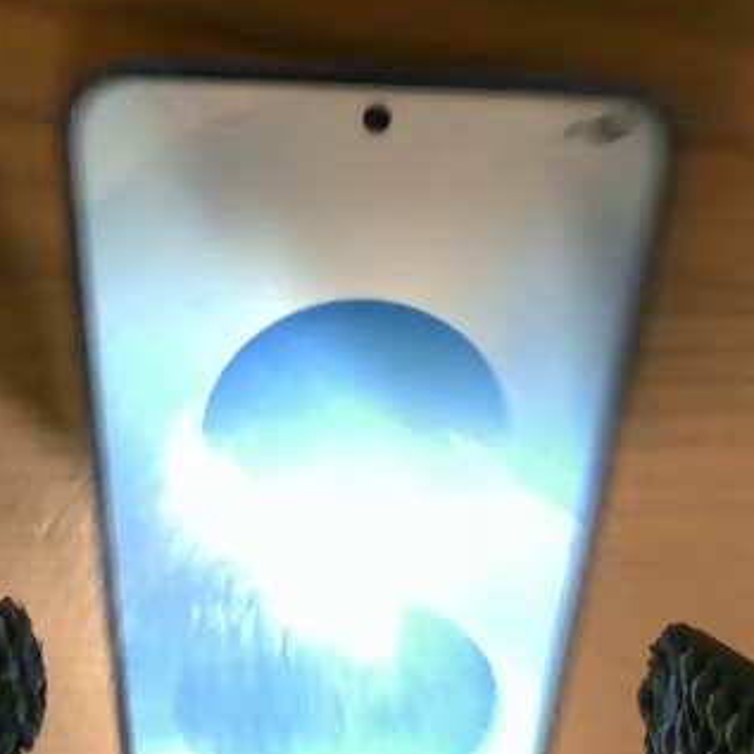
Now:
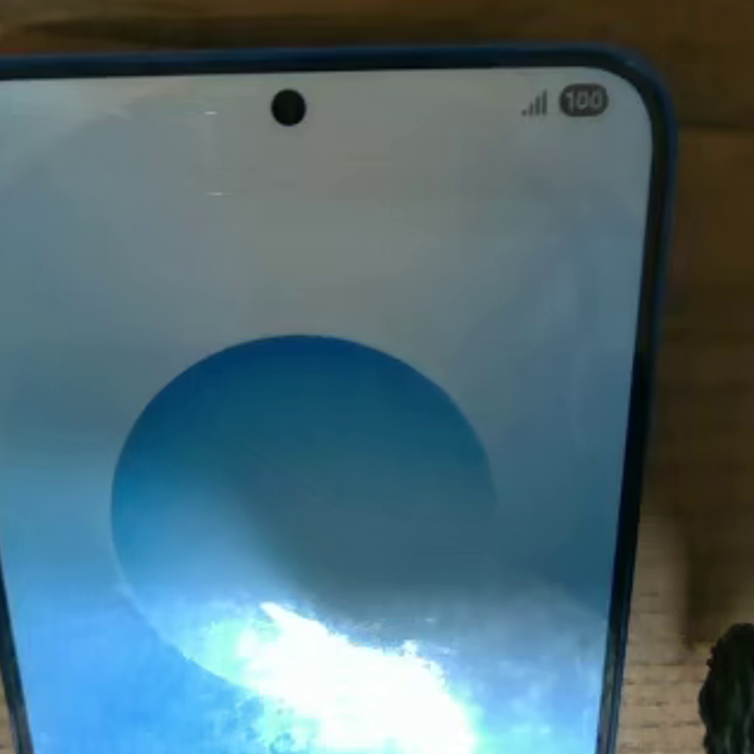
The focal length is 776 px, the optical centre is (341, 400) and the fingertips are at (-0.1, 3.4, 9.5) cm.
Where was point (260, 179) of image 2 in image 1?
[348, 176]
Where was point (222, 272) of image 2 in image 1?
[304, 247]
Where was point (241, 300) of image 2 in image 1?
[324, 269]
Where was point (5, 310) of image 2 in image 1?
[124, 268]
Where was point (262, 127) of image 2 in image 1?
[355, 134]
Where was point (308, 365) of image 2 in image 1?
[366, 324]
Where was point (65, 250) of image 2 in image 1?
[177, 222]
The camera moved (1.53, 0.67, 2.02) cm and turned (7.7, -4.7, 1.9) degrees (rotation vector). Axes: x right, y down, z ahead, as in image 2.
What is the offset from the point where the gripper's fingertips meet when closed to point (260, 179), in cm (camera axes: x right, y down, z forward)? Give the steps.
Same point in image 1: (348, 176)
Lens distortion: small
With the camera's turn undone = (348, 176) rotated by (-7.7, 4.7, -1.9) degrees = (405, 284)
Shift in x = 405 − 260 = 145 px
Pixels from centre = 405 − 341 = 64 px
Depth = (focal length × move right − pixels from centre × move ahead) ÷ shift = (776 × 1.53 − 64 × 2.02) ÷ 145 = (1187.28 − 129.28) ÷ 145 = 1058 ÷ 145 = 7.3 cm
Right of the camera = (x − centre x) × depth ÷ focal length = (260 − 341) × 7.3 ÷ 776 = -0.8 cm
Down from the camera = (y − centre y) × depth ÷ focal length = (179 − 400) × 7.3 ÷ 776 = -2.1 cm
Offset = (right, down, depth) − fingertips = (-0.8, -2.1, 7.3) − (-0.1, 3.4, 9.5) = (-0.7, -5.5, -2.2) cm
Would closing now pinch that exact spot? no
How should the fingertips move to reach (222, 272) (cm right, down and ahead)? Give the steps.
Same point in image 1: (304, 247)
Lens distortion: small
With the camera's turn undone = (304, 247) rotated by (-7.7, 4.7, -1.9) degrees = (365, 354)
Shift in x = 365 − 222 = 143 px
Pixels from centre = 365 − 341 = 24 px
Depth = (focal length × move right − pixels from centre × move ahead) ÷ shift = (776 × 1.53 − 24 × 2.02) ÷ 143 = (1187.28 − 48.48) ÷ 143 = 1138.8 ÷ 143 = 8.0 cm
Right of the camera = (x − centre x) × depth ÷ focal length = (222 − 341) × 8.0 ÷ 776 = -1.2 cm
Down from the camera = (y − centre y) × depth ÷ focal length = (272 − 400) × 8.0 ÷ 776 = -1.3 cm
Offset = (right, down, depth) − fingertips = (-1.2, -1.3, 8.0) − (-0.1, 3.4, 9.5) = (-1.1, -4.7, -1.5) cm
Would closing now pinch that exact spot? no
